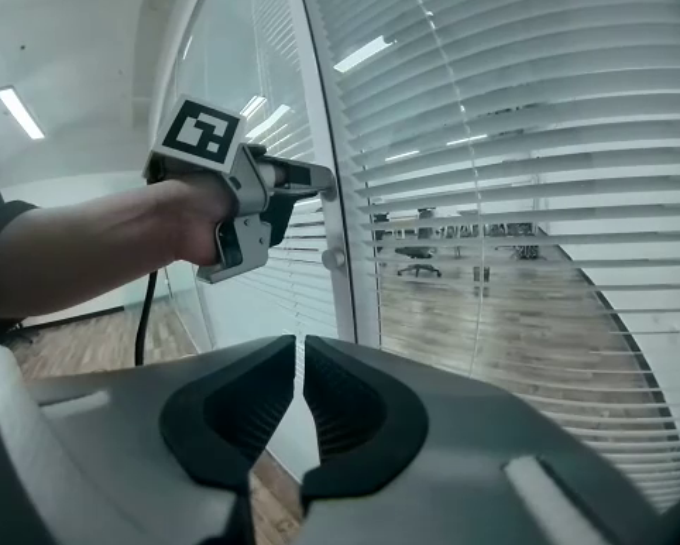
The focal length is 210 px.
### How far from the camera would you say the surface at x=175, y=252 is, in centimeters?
14

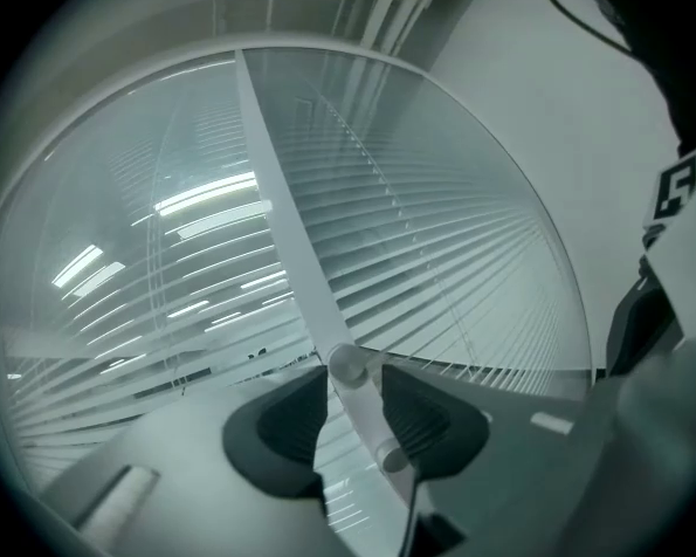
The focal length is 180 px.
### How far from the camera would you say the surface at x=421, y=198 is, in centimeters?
26

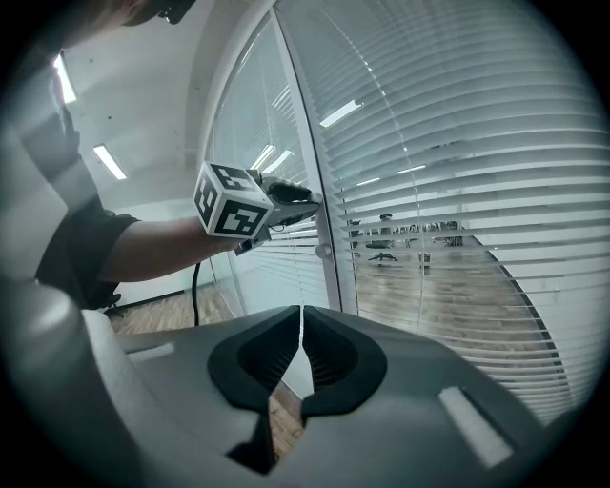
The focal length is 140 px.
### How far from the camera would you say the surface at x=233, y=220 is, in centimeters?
15

